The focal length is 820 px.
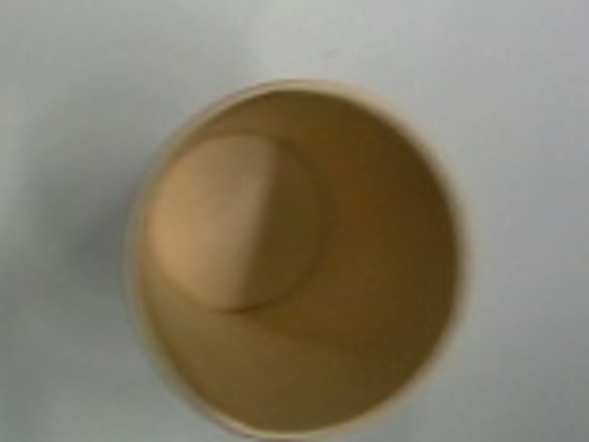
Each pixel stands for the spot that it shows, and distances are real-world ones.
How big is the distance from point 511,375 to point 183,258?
0.11 m

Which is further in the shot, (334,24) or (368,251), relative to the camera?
(334,24)

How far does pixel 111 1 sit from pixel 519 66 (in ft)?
0.41

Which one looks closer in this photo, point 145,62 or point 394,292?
point 394,292

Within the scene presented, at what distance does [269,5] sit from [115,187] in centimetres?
6.9

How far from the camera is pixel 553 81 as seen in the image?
0.870 ft

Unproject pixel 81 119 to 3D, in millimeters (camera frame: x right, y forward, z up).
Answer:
(-62, 232, 30)

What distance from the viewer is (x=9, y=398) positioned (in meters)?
0.24

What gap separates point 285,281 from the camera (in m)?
0.25

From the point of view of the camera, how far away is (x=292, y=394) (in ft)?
0.63

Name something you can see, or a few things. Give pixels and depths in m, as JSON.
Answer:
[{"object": "cup", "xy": [296, 255], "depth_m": 0.249}]

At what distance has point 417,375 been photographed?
0.18 metres

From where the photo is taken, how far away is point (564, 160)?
0.27 meters

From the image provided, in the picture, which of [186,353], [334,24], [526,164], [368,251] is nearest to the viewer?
[186,353]

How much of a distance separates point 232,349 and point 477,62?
115 mm

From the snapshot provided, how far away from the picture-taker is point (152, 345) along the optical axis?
0.535 feet

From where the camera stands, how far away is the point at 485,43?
0.26m

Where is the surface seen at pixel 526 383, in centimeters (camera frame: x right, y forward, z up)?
(7.3, 27.6, -5.2)
